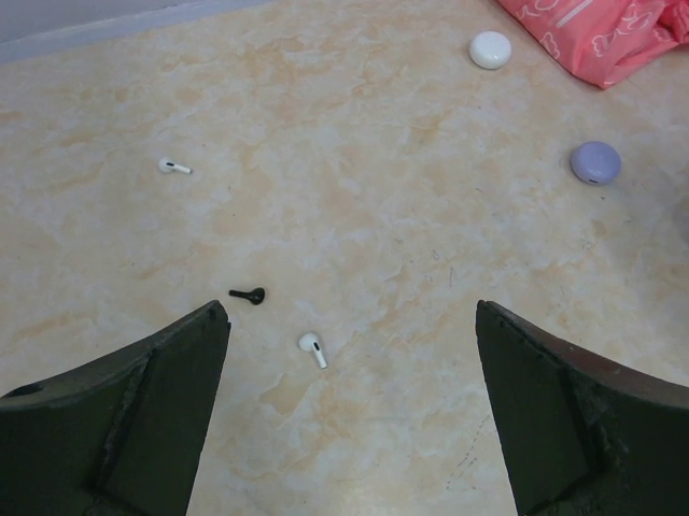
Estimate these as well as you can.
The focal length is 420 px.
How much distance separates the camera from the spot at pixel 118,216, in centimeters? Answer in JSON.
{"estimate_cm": 40.6}

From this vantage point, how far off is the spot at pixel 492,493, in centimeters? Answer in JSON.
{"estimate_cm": 33.1}

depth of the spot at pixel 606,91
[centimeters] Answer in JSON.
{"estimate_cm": 49.6}

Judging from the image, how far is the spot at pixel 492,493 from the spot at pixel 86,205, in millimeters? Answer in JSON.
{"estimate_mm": 448}

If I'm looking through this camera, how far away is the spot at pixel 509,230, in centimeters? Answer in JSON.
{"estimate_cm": 42.0}

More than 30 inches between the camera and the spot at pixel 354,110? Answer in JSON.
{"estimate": false}

